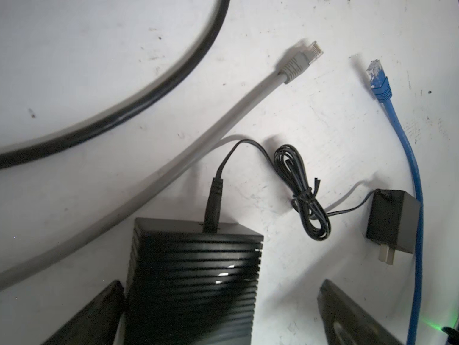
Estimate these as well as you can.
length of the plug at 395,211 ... 6.6 cm
